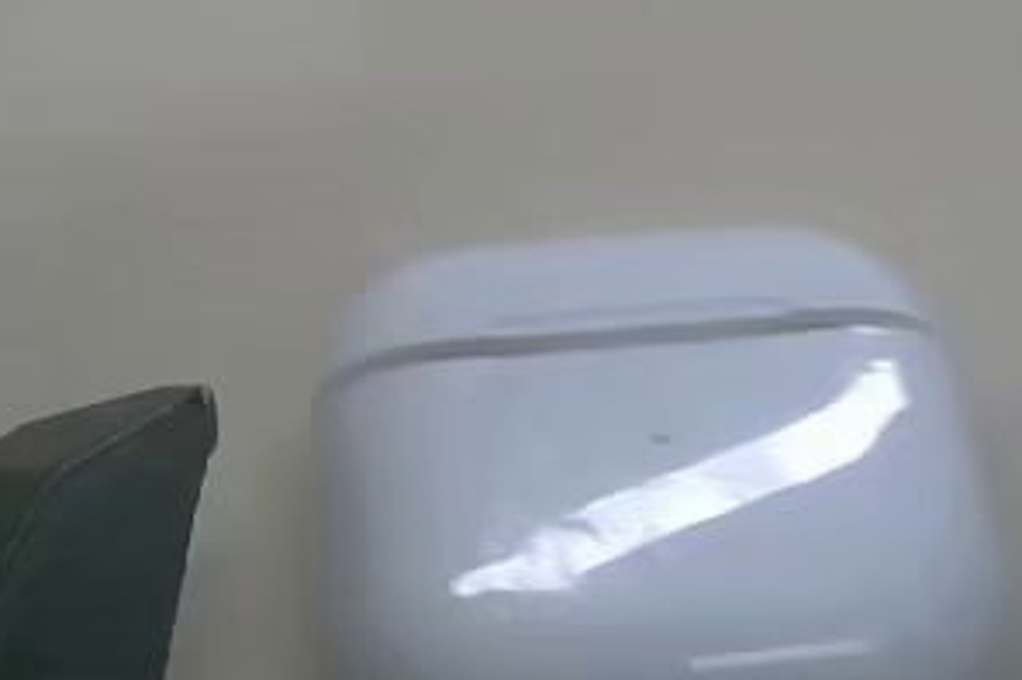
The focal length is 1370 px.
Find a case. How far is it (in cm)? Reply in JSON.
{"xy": [657, 502], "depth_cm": 9.0}
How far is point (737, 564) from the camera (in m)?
0.088
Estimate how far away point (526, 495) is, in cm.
9.0
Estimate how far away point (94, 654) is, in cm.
7.5
